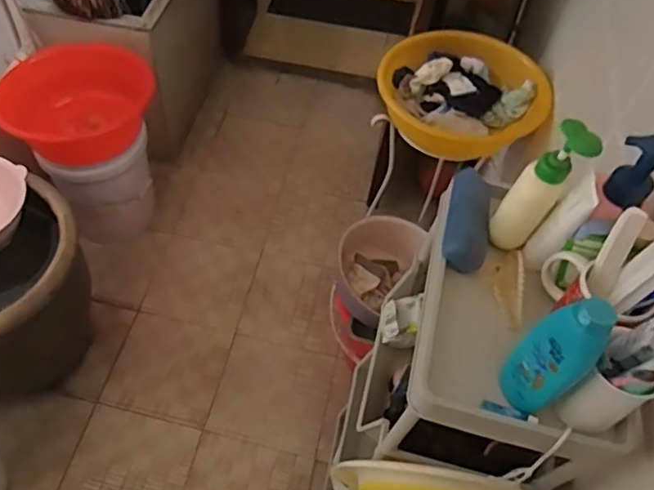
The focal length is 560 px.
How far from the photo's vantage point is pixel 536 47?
215.0cm

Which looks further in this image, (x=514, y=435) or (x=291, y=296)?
(x=291, y=296)

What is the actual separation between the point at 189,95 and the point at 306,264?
117.0 centimetres

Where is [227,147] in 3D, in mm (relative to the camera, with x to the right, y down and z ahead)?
(-461, -445, 2576)

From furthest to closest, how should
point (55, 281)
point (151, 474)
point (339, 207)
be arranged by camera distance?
point (339, 207) > point (151, 474) > point (55, 281)

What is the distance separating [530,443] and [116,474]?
3.863 ft

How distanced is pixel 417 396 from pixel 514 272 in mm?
214

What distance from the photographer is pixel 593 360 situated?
570mm

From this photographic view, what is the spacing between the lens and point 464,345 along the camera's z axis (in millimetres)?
768

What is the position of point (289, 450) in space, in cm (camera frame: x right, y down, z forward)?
(-11.1, 60.7, 161.1)

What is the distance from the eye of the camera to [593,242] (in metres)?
0.711

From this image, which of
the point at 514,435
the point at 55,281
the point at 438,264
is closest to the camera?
the point at 514,435

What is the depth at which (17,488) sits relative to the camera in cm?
132.2

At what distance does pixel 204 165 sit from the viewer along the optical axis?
2460mm

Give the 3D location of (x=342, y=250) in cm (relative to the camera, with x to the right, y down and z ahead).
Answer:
(3.7, 1.7, 154.2)

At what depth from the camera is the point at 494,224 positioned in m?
0.802

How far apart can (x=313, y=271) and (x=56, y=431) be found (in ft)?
3.502

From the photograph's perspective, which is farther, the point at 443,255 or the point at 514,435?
the point at 443,255

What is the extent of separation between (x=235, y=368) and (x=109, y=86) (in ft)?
3.120

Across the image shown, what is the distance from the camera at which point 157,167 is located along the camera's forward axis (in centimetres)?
237.3

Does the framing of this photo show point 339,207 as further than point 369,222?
Yes

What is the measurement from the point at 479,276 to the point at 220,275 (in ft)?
4.549

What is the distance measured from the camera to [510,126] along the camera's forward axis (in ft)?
5.097
